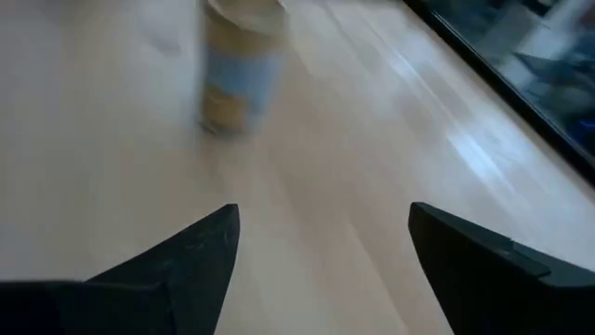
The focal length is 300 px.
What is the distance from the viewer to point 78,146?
22.4 cm

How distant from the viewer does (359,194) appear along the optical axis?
27.8cm

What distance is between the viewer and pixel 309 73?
366 millimetres

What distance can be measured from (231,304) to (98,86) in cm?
21.8

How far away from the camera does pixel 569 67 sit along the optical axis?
2693 millimetres

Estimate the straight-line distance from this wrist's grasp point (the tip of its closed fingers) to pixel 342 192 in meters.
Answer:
0.17

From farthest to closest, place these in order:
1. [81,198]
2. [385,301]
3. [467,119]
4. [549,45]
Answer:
[549,45], [467,119], [385,301], [81,198]

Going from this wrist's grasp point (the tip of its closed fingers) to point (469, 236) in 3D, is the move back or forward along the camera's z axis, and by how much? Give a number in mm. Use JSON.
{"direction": "back", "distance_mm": 33}

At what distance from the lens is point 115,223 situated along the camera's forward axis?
0.656 feet

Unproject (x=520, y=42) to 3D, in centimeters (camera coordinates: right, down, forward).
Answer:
(245.6, -138.4, 329.2)

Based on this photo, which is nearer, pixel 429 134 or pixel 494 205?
pixel 494 205

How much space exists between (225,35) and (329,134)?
0.15 meters

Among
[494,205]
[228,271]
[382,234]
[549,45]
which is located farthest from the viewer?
[549,45]

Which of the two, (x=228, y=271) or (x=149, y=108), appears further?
(x=149, y=108)

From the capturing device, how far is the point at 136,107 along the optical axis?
0.26m

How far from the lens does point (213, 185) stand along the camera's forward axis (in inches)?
9.37

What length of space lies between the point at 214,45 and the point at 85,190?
133mm

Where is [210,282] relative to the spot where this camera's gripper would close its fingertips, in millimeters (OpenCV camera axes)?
(-33, 12, -30)

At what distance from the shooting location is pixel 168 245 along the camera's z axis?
74mm

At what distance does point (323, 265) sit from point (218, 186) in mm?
101

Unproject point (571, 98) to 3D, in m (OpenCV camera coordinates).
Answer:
(2.366, -0.604, 2.583)

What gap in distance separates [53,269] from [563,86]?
11.966 feet

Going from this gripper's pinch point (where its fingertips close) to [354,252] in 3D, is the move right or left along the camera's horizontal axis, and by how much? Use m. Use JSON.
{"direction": "right", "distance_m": 0.035}

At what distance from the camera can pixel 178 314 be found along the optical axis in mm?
64

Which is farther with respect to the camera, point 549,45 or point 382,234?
point 549,45

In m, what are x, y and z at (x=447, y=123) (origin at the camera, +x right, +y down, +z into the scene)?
(0.196, -0.058, 0.390)
